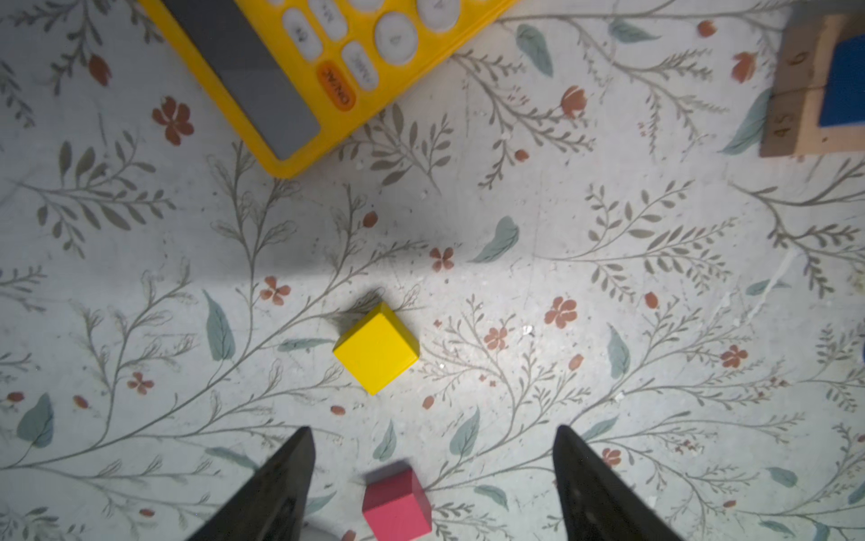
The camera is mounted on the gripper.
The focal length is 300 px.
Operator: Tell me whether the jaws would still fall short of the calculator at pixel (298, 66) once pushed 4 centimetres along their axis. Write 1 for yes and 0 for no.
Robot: 1
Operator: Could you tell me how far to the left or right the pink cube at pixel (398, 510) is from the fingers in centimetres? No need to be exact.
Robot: 2 centimetres left
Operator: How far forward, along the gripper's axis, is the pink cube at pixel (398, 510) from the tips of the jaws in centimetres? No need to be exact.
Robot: 3 centimetres
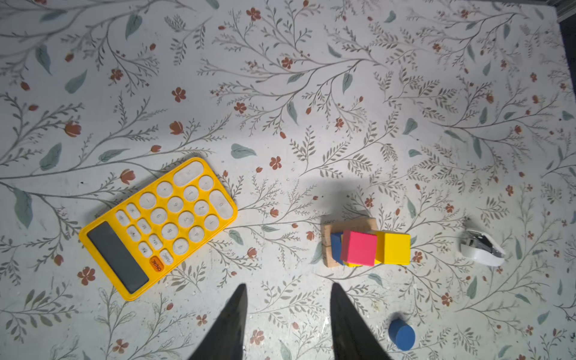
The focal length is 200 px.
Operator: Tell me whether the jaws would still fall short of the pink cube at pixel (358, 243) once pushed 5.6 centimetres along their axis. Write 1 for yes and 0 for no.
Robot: 1
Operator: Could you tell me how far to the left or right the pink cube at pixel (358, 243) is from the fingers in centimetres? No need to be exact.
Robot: 7 centimetres right
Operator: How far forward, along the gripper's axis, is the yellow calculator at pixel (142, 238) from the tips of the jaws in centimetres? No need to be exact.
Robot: 11 centimetres
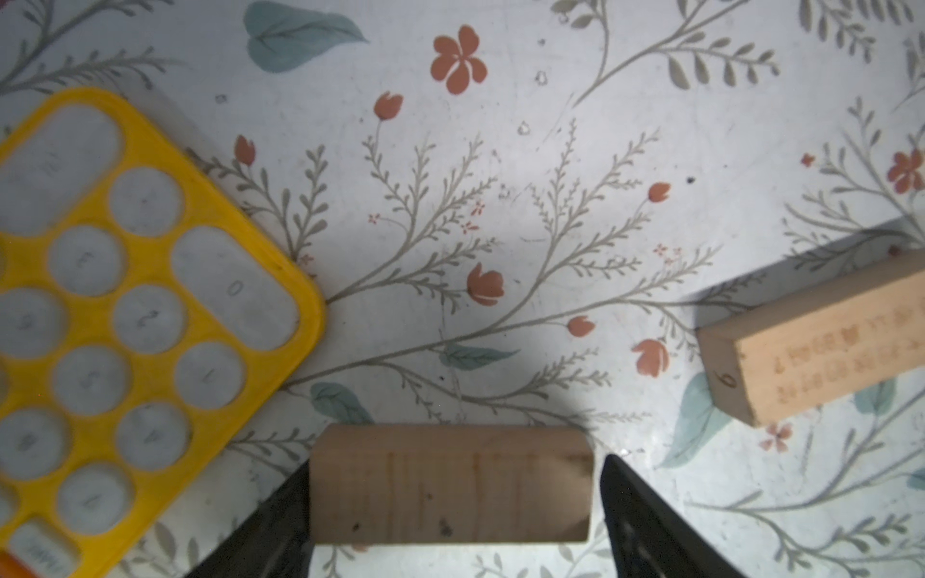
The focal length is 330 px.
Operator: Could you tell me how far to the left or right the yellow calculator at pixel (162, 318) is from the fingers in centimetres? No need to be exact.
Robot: 8 centimetres left
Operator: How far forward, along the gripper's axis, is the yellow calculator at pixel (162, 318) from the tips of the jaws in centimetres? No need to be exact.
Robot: 1 centimetre
